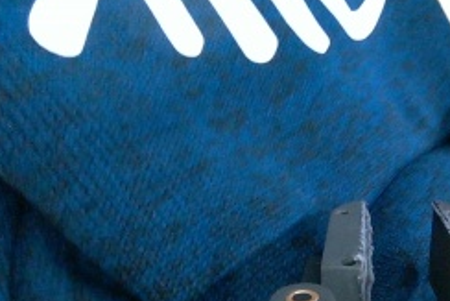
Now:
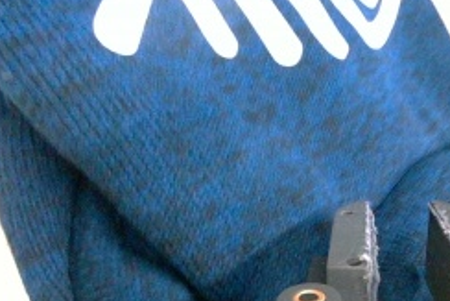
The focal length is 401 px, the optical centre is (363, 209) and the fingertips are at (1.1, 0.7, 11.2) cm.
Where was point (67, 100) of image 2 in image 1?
out of view
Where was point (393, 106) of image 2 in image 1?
[378, 104]
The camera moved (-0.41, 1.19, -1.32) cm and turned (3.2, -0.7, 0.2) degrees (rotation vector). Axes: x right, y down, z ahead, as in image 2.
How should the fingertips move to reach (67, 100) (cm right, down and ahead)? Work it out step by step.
In image 1: out of view, so can't triangulate
Depth by eye ≈ 9.4 cm
Right of the camera = (x − centre x) × depth / focal length = (67 − 363) × 9.4 / 401 = -6.9 cm
Down from the camera = (y − centre y) × depth / focal length = (100 − 209) × 9.4 / 401 = -2.6 cm
Offset = (right, down, depth) − fingertips = (-6.9, -2.6, 9.4) − (1.1, 0.7, 11.2) = (-8.0, -3.3, -1.8) cm
Between the fingers? no
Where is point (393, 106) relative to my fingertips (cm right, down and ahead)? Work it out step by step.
In image 1: (378, 104)
Lens distortion: small
Without the rotation = (378, 104) rotated by (-3.2, 0.7, -0.2) degrees = (382, 128)
Disparity in y = 128 − 106 = 22 px
Pixels from centre = 128 − 209 = -81 px
Depth = (focal length × move down − pixels from centre × move ahead) / disparity = (401 × 1.19 − (-81) × (-1.32)) / 22 = (477.19 − 106.92) / 22 = 370.27 / 22 = 16.8 cm
Right of the camera = (x − centre x) × depth / focal length = (393 − 363) × 16.8 / 401 = 1.3 cm
Down from the camera = (y − centre y) × depth / focal length = (106 − 209) × 16.8 / 401 = -4.3 cm
Offset = (right, down, depth) − fingertips = (1.3, -4.3, 16.8) − (1.1, 0.7, 11.2) = (0.2, -5.0, 5.6) cm
Between the fingers? no
